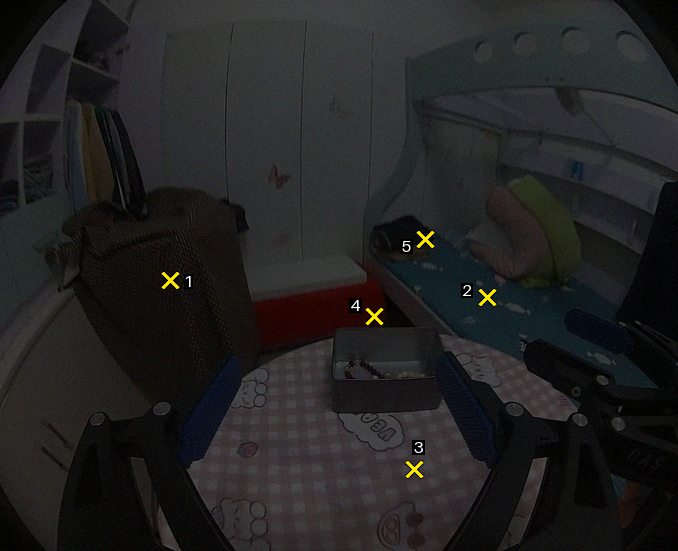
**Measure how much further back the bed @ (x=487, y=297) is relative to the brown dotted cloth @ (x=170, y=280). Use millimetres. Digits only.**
491

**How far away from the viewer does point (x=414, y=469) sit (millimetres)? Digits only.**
232

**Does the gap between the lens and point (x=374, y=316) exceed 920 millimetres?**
yes

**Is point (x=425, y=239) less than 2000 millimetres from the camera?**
yes

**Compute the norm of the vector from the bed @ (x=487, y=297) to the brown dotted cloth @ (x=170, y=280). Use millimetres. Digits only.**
1249

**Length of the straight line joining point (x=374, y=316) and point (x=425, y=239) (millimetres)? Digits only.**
530

